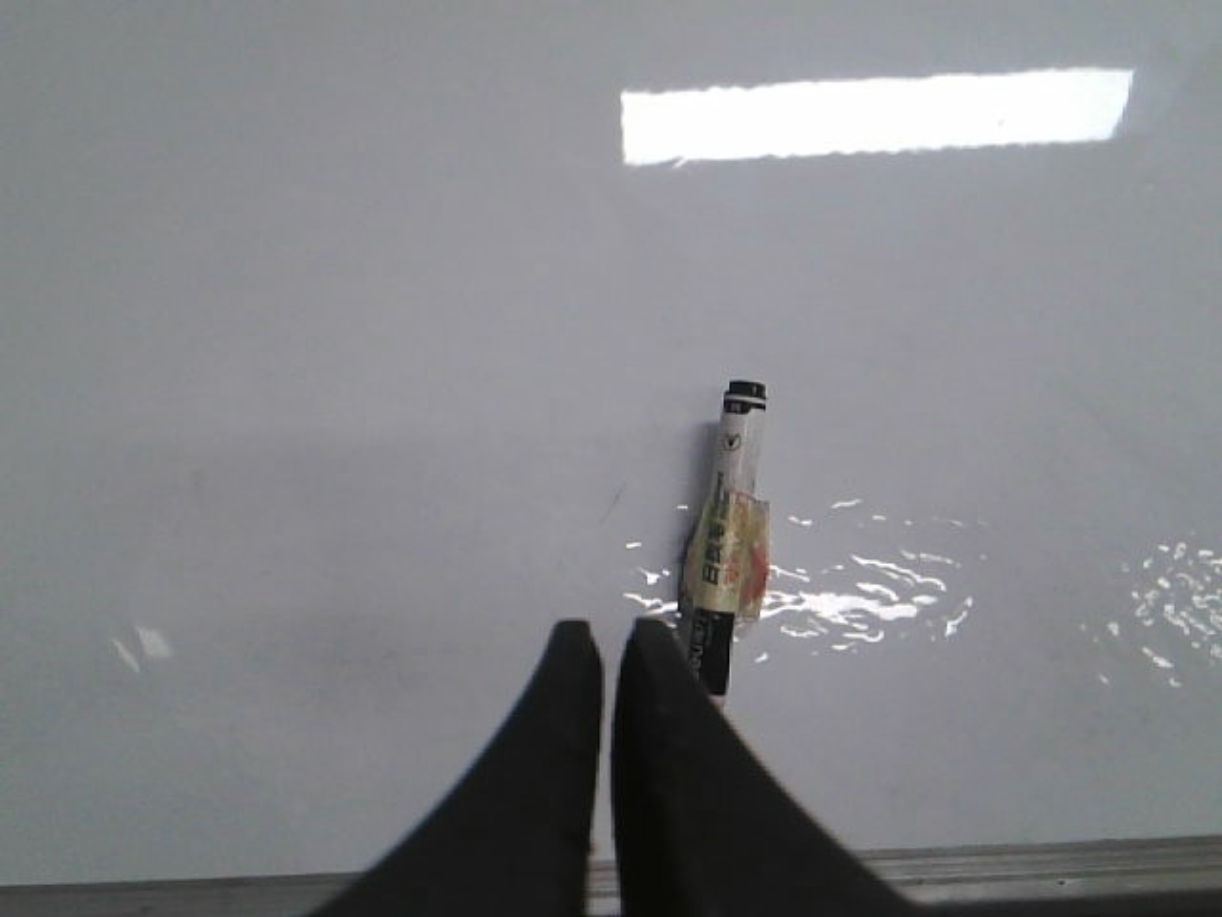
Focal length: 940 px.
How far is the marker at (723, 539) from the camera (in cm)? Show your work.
Physical size ≈ 2.6 cm
Edge pixels: (695, 533), (764, 548)
Size in the image = √((764 − 695)² + (548 − 533)²) = 71 px
Depth = focal length × physical size / size in the image = 940 × 2.6 / 71 = 34.4 cm
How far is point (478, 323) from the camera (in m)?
0.350
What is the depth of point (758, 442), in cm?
32.6
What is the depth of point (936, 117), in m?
0.367
